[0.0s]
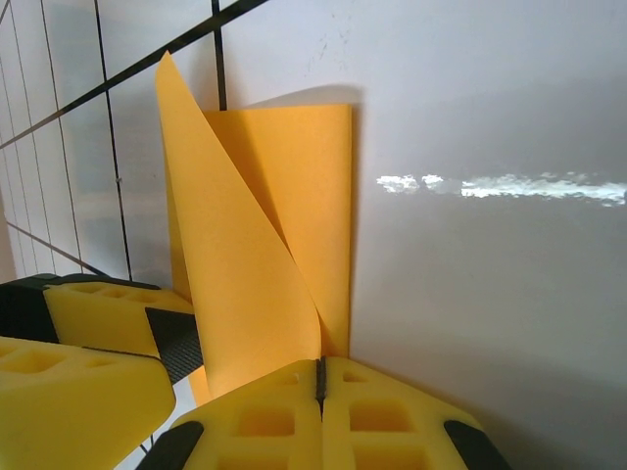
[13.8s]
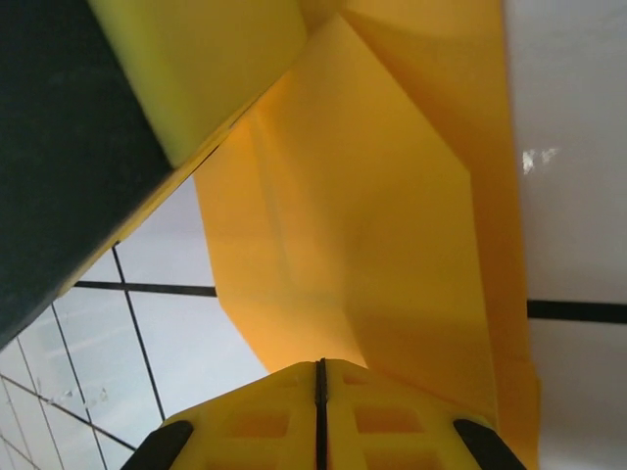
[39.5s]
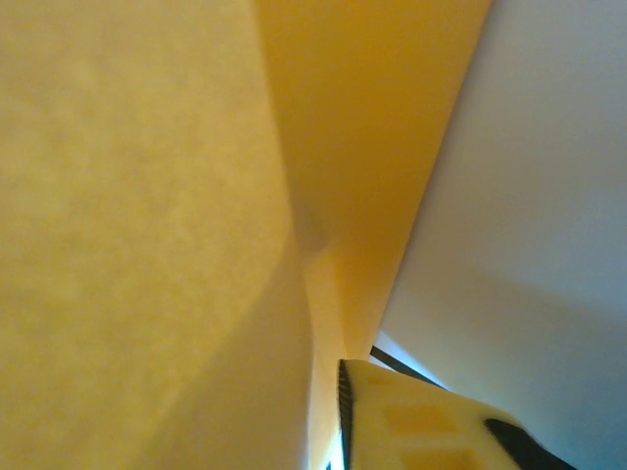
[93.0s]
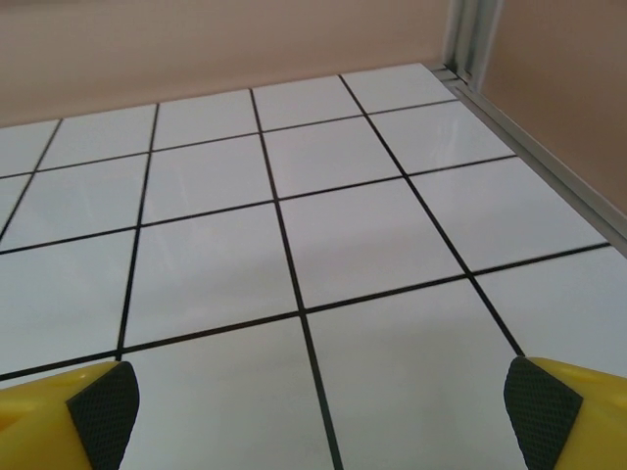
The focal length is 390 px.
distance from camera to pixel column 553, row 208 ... 26.2 centimeters.
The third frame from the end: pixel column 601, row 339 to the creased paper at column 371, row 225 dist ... 5.0 centimeters.
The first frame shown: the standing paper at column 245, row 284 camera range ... 10.3 centimeters.
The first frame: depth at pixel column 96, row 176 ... 21.1 centimeters.
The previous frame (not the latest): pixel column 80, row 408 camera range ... 4.7 centimeters.
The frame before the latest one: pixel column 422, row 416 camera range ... 6.9 centimeters.
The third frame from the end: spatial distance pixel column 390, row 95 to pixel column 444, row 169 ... 2.0 centimeters.
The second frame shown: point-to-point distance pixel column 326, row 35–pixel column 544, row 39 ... 4.3 centimeters.
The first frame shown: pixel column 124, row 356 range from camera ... 9.7 centimeters.
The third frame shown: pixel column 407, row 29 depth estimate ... 8.1 centimeters.
